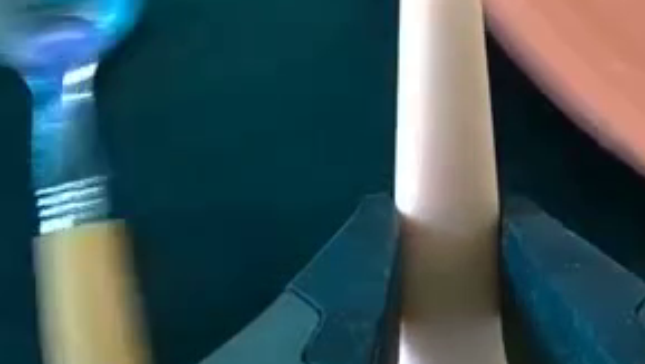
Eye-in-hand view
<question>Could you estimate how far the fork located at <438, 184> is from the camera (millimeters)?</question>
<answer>96 millimeters</answer>
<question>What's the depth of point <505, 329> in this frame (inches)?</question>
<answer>3.6 inches</answer>
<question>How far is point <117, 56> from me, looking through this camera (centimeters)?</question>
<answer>16.4 centimeters</answer>
